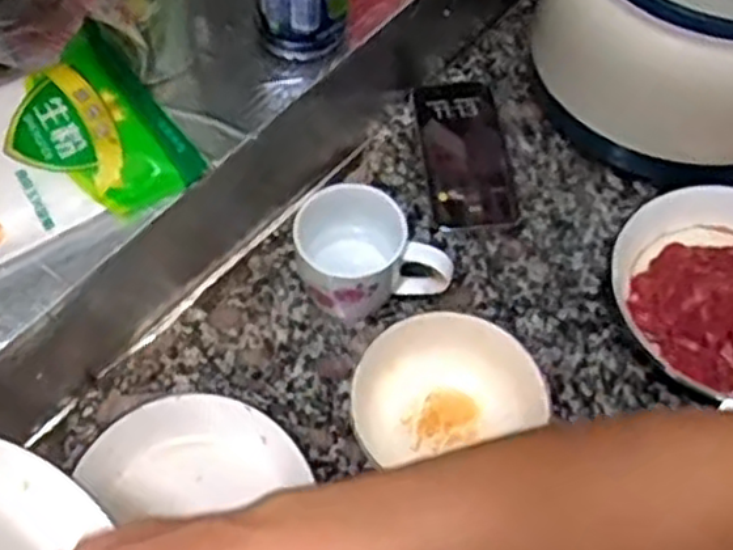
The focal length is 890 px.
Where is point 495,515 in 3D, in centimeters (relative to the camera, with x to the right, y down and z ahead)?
(5.0, 9.5, 37.8)

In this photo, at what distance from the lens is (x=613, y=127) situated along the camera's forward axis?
709mm

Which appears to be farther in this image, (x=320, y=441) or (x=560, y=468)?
(x=320, y=441)

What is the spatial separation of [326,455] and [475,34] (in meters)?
0.394

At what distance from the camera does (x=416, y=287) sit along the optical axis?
26.50 inches

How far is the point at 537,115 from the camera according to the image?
781 millimetres

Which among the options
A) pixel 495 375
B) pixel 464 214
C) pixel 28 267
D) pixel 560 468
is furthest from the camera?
pixel 464 214

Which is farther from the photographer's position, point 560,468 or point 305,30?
point 305,30

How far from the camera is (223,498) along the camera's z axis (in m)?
0.627

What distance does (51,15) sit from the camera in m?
0.601

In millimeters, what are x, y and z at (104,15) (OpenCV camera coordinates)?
(-155, -154, 501)

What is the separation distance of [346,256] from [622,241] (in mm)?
212

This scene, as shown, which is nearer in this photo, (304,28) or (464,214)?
(304,28)

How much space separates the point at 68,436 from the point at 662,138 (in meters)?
0.497

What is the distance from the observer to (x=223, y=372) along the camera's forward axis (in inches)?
26.12

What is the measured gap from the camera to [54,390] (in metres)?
0.645

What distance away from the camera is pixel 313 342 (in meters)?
0.679

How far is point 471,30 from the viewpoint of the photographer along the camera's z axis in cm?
79.4

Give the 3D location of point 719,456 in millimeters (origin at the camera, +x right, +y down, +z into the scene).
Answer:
(130, 66, 361)

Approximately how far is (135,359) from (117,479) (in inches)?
3.57

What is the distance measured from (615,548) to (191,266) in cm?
42.2

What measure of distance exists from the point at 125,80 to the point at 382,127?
0.804ft

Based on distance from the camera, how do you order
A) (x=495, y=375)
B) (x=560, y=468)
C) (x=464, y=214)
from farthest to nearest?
(x=464, y=214) > (x=495, y=375) > (x=560, y=468)
